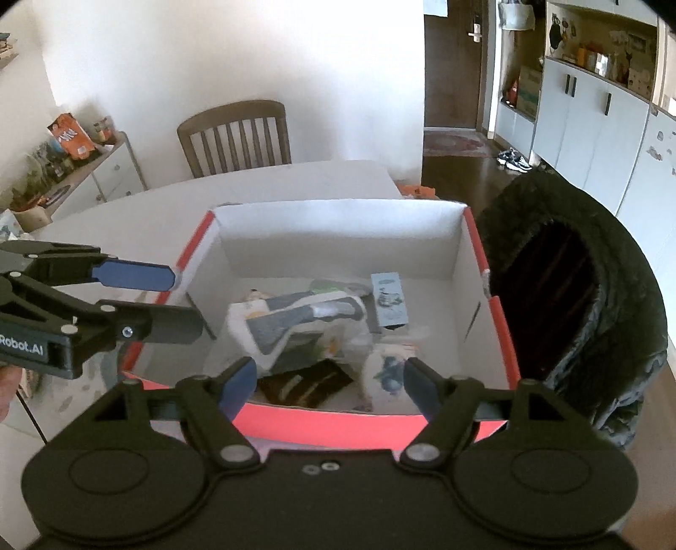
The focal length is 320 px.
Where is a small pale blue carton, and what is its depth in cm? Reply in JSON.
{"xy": [391, 298], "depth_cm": 30.9}
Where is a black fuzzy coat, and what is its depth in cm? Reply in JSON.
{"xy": [591, 274], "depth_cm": 35.0}
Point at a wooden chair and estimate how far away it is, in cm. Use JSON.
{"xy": [236, 135], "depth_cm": 114.9}
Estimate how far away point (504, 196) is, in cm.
58.3
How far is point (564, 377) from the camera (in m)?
0.392
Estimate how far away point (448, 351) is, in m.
0.303
